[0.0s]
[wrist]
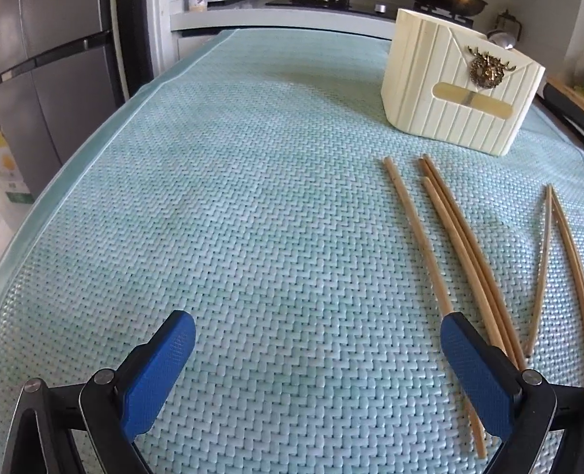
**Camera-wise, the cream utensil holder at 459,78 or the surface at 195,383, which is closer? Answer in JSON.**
{"result": "surface at 195,383"}

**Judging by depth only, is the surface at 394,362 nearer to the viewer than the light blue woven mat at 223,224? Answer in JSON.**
{"result": true}

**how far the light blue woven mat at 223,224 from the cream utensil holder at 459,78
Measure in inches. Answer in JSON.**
{"result_in": 10.0}

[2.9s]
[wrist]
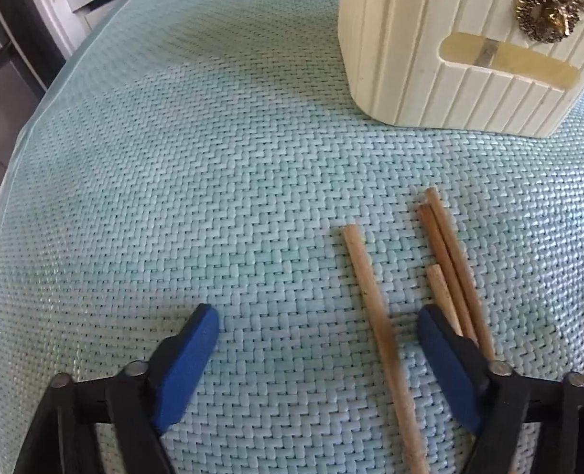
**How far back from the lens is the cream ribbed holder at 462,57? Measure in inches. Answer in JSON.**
{"result_in": 4.1}

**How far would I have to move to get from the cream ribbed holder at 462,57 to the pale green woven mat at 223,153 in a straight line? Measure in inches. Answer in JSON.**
{"result_in": 5.3}

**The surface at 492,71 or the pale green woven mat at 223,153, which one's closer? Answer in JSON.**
{"result": "surface at 492,71"}

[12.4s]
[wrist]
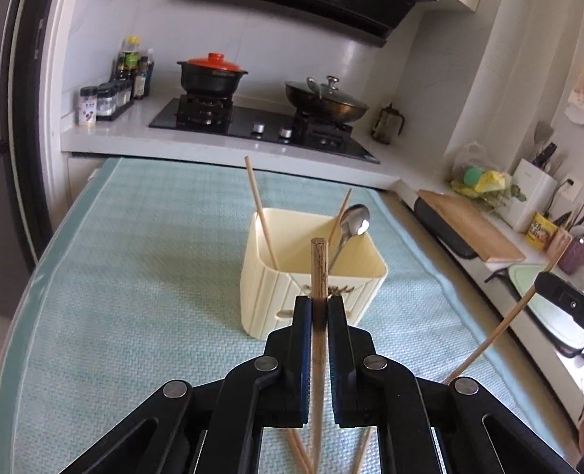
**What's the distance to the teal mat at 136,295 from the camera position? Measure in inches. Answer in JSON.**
{"result_in": 14.6}

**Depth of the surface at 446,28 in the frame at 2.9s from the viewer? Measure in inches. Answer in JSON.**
{"result_in": 3.5}

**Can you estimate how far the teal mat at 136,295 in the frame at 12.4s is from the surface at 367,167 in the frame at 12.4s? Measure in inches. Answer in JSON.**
{"result_in": 29.9}

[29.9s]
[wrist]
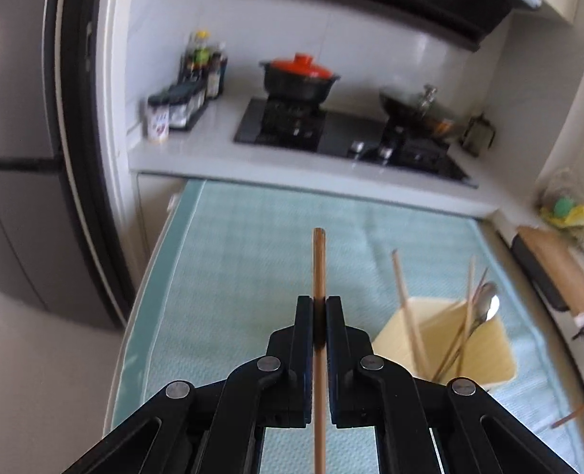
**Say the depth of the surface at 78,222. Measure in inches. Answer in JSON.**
{"result_in": 26.0}

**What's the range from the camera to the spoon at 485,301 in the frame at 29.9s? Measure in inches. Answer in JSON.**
{"result_in": 13.4}

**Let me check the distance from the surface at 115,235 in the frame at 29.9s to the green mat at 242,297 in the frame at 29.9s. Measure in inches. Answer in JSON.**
{"result_in": 18.4}

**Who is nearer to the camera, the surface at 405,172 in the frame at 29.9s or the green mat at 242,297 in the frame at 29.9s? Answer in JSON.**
{"result": "green mat at 242,297 in the frame at 29.9s"}

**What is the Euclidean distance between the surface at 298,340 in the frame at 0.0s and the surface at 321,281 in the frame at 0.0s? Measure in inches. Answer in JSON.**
{"result_in": 1.5}

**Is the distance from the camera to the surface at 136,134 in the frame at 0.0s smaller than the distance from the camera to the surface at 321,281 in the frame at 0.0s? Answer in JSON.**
{"result": false}

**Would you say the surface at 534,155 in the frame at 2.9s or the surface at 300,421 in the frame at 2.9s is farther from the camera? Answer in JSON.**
{"result": "surface at 534,155 in the frame at 2.9s"}

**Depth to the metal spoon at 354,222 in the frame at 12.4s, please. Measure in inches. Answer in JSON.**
{"result_in": 16.8}

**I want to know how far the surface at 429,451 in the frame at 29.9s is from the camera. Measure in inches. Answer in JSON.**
{"result_in": 1.8}

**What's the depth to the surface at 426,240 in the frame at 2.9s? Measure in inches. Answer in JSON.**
{"result_in": 5.0}

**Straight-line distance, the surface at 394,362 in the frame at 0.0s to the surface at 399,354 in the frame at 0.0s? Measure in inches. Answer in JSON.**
{"result_in": 0.2}

